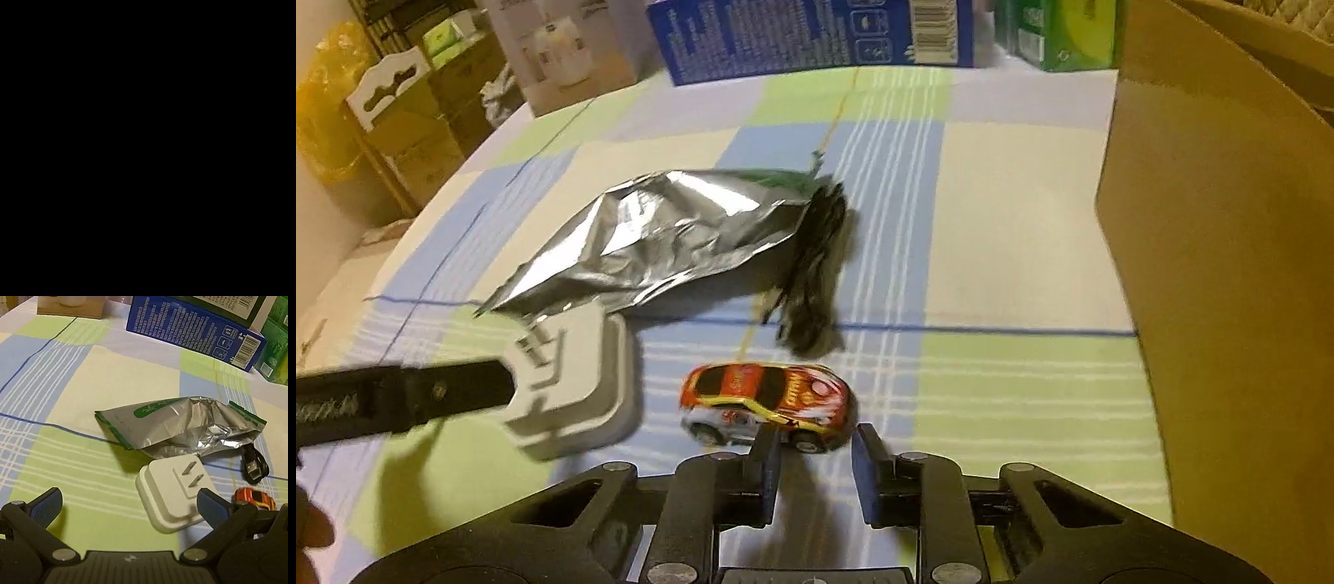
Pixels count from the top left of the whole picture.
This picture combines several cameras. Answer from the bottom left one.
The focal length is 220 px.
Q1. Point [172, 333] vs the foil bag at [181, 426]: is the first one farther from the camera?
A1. yep

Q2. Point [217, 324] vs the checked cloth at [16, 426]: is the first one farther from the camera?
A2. yep

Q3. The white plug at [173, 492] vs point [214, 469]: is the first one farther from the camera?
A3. nope

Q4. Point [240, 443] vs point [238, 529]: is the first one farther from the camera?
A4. yep

